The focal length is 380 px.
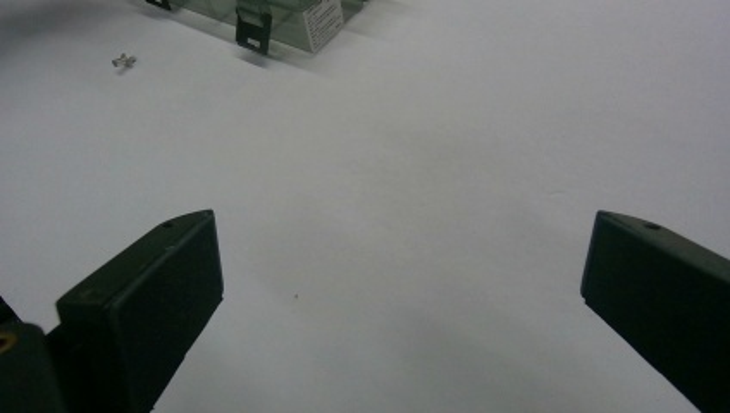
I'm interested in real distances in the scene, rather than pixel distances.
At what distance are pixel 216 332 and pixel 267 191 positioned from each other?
0.243 ft

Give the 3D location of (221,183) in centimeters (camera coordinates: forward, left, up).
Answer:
(20.7, 7.9, 1.3)

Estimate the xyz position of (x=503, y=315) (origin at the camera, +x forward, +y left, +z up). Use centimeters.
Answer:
(15.4, -5.8, -4.5)

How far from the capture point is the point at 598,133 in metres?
0.20

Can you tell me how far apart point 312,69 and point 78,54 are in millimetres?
193

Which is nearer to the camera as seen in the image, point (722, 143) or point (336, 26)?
point (722, 143)

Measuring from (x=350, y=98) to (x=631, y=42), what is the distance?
0.571 feet

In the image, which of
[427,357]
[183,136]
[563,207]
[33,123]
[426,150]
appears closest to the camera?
[427,357]

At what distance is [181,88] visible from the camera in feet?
0.83

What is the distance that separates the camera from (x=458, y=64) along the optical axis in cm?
23.2

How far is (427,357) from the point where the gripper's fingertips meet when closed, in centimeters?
6.8

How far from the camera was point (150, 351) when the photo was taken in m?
0.07

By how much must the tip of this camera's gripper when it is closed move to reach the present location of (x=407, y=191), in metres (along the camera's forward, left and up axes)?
(0.078, -0.013, 0.014)

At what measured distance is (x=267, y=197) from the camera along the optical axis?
0.651 ft

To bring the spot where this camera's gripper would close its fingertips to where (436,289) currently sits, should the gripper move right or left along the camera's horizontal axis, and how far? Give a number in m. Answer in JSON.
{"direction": "right", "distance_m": 0.023}

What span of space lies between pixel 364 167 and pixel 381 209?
0.03 meters

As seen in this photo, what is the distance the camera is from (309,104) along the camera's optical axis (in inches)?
9.04

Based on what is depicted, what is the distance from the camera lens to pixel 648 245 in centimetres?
7.4

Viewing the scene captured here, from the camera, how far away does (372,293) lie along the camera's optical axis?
166mm

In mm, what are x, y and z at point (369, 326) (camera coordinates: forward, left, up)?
(159, -2, -51)

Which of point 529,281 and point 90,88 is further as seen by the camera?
point 90,88

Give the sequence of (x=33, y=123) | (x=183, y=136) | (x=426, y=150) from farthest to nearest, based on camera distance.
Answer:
(x=33, y=123) → (x=183, y=136) → (x=426, y=150)

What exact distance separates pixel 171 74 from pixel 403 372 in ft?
0.80

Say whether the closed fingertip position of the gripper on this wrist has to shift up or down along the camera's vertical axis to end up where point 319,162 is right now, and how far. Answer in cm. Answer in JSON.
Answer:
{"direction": "up", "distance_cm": 3.0}

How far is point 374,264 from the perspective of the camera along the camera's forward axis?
0.17 m

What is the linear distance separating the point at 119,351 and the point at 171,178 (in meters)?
0.18

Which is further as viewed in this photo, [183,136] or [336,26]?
[336,26]
